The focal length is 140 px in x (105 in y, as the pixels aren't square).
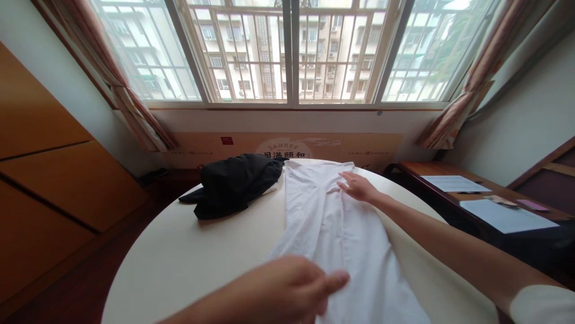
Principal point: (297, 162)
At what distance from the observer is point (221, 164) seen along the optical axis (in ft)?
1.433

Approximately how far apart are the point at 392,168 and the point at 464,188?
0.538 meters

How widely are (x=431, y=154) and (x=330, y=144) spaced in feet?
3.359

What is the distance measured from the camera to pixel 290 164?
0.663 meters

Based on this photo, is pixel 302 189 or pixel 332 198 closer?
pixel 332 198

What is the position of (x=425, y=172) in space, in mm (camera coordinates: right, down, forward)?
(1040, 109, 1167)

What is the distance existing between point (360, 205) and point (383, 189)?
18.8 cm

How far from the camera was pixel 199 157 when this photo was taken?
5.012ft

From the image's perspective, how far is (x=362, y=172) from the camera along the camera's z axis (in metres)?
0.663

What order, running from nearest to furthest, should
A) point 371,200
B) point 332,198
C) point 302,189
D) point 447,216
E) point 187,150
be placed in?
point 371,200 → point 332,198 → point 302,189 → point 447,216 → point 187,150

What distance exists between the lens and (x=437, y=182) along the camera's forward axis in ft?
3.316

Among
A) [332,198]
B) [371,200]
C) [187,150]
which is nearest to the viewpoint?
[371,200]

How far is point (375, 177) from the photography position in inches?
24.81

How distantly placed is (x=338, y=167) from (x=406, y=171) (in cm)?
92.6

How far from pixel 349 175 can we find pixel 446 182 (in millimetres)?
1029

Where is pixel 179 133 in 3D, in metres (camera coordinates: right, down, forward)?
(-1.130, -0.368, 1.372)

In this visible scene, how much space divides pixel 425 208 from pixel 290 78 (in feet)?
4.393

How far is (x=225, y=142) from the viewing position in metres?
1.431

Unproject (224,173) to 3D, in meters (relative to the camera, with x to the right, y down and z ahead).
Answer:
(-0.207, 0.040, 0.406)

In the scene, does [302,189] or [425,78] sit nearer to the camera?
[302,189]

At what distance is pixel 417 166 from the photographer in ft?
4.297

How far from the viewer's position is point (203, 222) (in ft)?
1.249

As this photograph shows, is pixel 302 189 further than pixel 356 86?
No
